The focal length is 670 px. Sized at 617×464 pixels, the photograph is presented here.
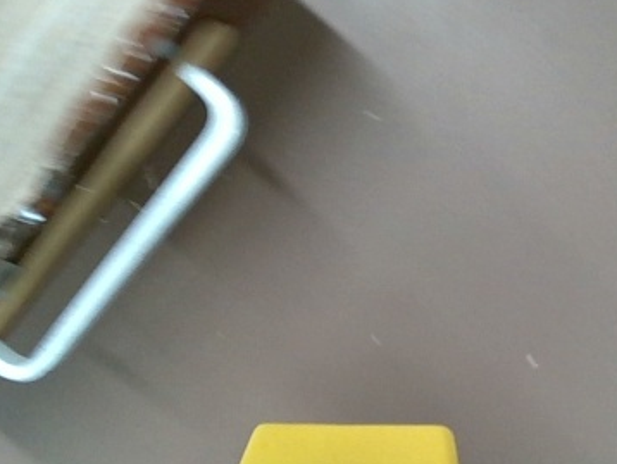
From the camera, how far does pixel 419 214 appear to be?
42.5 cm

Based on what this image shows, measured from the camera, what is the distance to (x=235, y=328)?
455 mm

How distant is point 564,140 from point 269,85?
0.19m

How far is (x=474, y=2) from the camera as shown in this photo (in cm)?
40.8

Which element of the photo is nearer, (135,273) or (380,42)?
(380,42)

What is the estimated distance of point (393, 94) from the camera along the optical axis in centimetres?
42.2

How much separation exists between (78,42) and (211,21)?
7.3 centimetres

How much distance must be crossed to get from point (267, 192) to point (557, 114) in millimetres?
190

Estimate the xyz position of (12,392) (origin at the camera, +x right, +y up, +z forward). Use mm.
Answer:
(-206, -114, 490)

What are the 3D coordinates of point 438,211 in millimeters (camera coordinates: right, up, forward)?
(83, 13, 423)

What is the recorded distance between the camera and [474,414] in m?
0.43

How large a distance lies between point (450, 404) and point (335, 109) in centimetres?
20.7

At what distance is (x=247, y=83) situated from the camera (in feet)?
1.44

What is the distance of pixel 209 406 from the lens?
464 mm

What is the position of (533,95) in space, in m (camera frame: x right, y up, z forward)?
(0.139, 0.084, 0.405)

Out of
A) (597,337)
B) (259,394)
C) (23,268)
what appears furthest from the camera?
(259,394)

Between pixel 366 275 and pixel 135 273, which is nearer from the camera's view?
pixel 366 275

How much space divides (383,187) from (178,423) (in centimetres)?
21.7

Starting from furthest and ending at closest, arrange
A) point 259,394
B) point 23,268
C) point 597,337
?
point 259,394, point 597,337, point 23,268

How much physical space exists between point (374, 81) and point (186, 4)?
185 millimetres

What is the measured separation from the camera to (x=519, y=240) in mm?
414

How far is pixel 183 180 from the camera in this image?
0.974 feet

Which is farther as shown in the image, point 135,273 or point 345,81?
point 135,273
